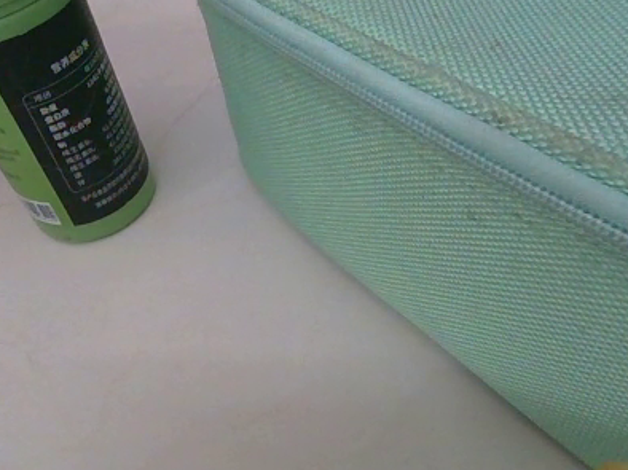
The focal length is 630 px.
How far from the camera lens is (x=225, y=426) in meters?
0.173

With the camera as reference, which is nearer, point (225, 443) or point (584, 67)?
point (584, 67)

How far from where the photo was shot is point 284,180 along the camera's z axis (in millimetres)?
196

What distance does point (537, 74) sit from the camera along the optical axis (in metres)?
0.117

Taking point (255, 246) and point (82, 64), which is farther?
point (255, 246)

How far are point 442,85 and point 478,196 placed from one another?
0.080ft

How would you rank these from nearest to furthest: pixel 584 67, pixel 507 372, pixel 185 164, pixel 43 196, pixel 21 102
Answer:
pixel 584 67, pixel 507 372, pixel 21 102, pixel 43 196, pixel 185 164

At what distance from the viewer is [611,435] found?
0.446 ft

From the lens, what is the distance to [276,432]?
17.1 centimetres

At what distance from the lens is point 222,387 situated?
18.1 centimetres

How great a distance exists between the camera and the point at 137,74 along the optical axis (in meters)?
0.296

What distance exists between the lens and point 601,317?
119 mm

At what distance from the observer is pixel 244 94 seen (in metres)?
0.187

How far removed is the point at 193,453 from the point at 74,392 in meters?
0.045

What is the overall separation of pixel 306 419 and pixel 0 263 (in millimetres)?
131

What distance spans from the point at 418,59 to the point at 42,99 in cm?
11.5

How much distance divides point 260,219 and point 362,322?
0.188 ft

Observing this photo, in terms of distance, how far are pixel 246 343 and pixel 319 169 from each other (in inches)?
2.31

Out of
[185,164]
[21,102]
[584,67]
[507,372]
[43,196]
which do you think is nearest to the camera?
[584,67]

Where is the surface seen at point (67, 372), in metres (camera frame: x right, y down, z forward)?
(-0.077, 0.043, 0.189)

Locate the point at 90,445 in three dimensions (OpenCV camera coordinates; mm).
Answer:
(-64, 60, 172)

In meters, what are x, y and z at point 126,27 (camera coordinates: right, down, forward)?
(-0.099, -0.109, 0.326)

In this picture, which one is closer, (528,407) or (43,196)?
(528,407)
